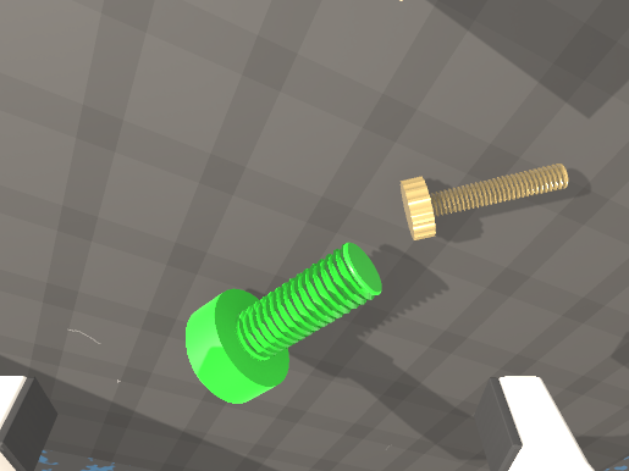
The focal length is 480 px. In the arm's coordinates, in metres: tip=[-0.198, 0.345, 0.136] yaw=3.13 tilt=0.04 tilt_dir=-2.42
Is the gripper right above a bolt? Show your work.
Bolt: at (274, 323)
Going straight down, the gripper lands at: (269, 222)
Gap right in the image ≈ 0.001 m
Gap up in the image ≈ -0.022 m
Image right, in the arm's axes = (cos(yaw), sin(yaw)) = (cos(3.13), sin(3.13)) = (-1.000, 0.012)
Image up, in the arm's axes = (-sin(yaw), cos(yaw)) = (-0.012, -1.000)
Move = gap right * image right + gap up * image up = 0.001 * (-1.000, 0.012) + (-0.022) * (-0.012, -1.000) = (-0.001, 0.022) m
Target = tip + move = (-0.198, 0.345) + (-0.001, 0.022) = (-0.199, 0.367) m
Length of the move = sqrt((-0.001)^2 + 0.022^2) = 0.022 m
Lined up (within 0.02 m)? 0.022 >= 0.02, so no
